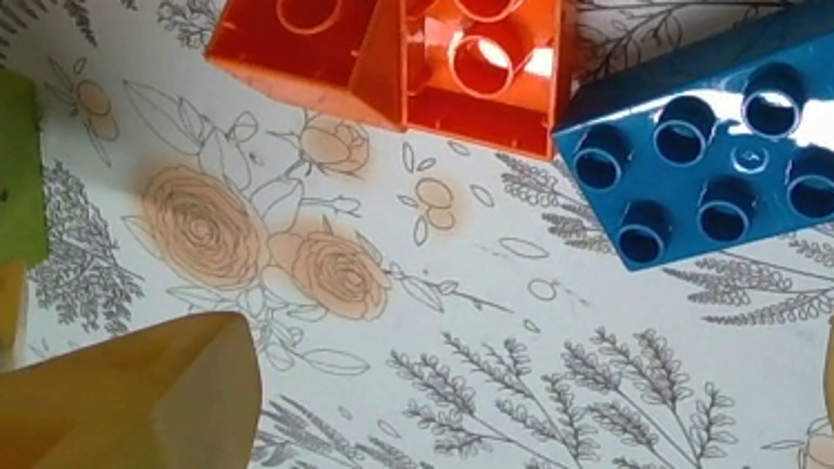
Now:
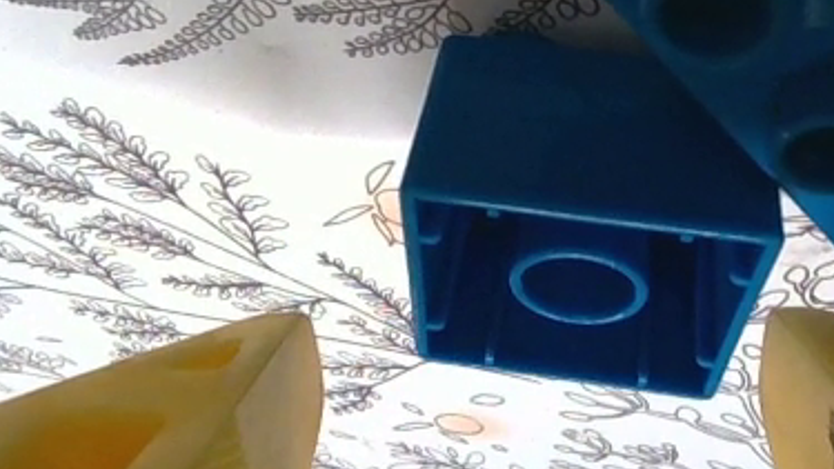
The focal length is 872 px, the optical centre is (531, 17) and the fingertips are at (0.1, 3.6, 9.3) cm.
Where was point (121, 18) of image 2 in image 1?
[723, 296]
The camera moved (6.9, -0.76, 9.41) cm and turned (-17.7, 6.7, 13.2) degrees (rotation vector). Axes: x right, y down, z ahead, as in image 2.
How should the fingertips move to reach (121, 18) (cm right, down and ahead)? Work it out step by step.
In image 1: (723, 296)
Lens distortion: small
Without the rotation = (723, 296) rotated by (17.7, -6.7, -13.2) degrees = (638, -19)
Disparity in x = 638 - 121 = 517 px
Pixels from centre = 638 - 531 = 107 px
Depth = (focal length × move right - pixels from centre × move ahead) / disparity = (872 × 6.9 - 107 × 9.41) / 517 = (6016.8 - 1006.87) / 517 = 5009.93 / 517 = 9.7 cm
Right of the camera = (x - centre x) × depth / focal length = (121 - 531) × 9.7 / 872 = -4.6 cm
Down from the camera = (y - centre y) × depth / focal length = (18 - 17) × 9.7 / 872 = 0.0 cm
From the fingertips = (right, down, depth) - fingertips = (-4.6, 0.0, 9.7) - (0.1, 3.6, 9.3) = (-4.7, -3.6, 0.4) cm
Is that point where the fingertips would close? no
